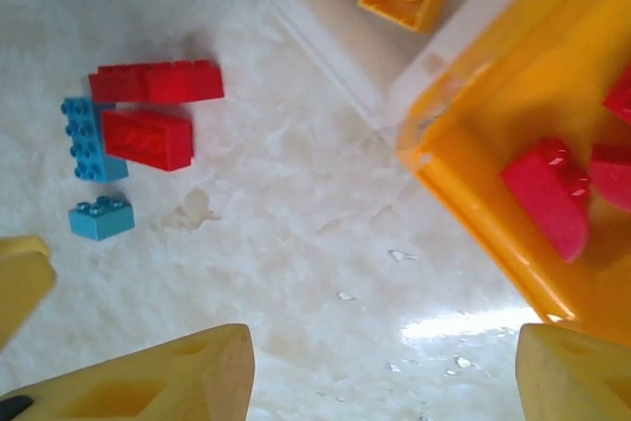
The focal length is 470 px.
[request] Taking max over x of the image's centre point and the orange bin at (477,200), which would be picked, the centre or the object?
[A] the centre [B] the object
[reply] [B]
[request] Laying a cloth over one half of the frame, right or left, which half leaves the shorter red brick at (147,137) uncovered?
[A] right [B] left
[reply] [A]
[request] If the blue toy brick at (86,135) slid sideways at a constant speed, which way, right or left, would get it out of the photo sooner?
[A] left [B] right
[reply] [A]
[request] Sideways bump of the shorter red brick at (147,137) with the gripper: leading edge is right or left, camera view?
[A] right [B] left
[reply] [B]
